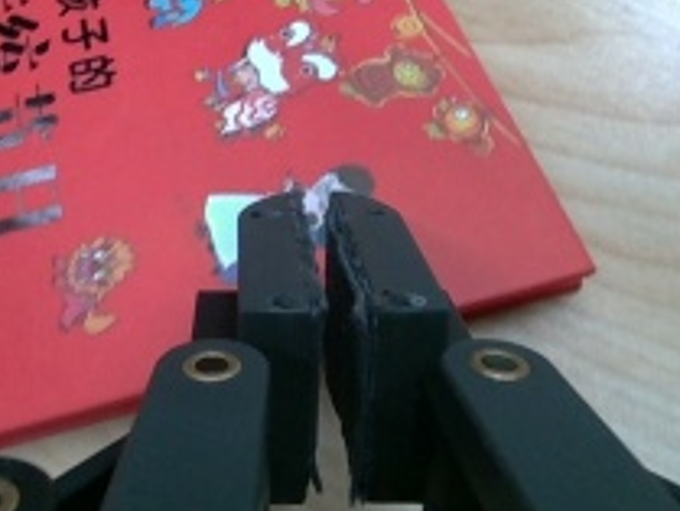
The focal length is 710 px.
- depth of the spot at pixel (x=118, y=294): 0.114 meters.
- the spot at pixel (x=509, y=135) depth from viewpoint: 0.131 meters.
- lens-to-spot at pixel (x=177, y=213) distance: 0.121 meters.
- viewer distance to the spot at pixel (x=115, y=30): 0.139 meters.
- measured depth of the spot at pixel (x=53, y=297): 0.113 meters.
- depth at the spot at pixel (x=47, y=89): 0.132 meters.
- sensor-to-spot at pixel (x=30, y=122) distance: 0.128 meters.
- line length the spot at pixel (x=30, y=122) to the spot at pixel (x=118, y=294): 0.042 meters.
